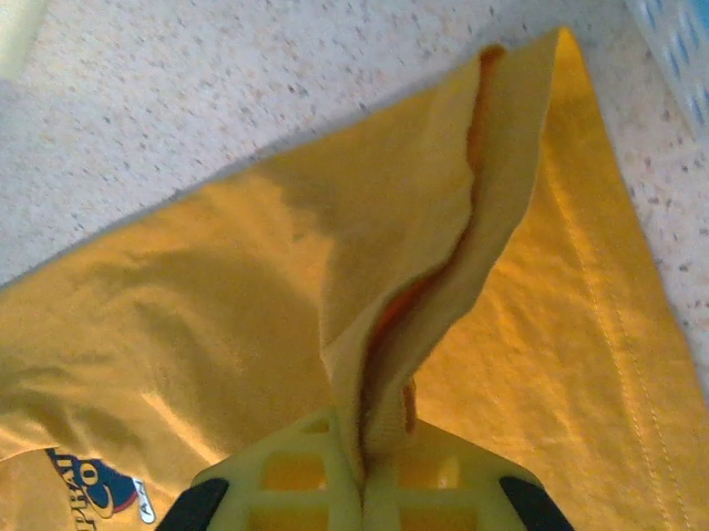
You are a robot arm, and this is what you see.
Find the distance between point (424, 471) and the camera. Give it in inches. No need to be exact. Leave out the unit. 3
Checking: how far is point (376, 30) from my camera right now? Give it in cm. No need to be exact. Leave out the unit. 18
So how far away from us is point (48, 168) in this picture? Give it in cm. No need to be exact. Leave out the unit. 31
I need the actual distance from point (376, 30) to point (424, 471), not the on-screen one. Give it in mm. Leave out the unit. 169
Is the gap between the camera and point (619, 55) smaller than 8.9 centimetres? no
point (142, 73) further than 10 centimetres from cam yes
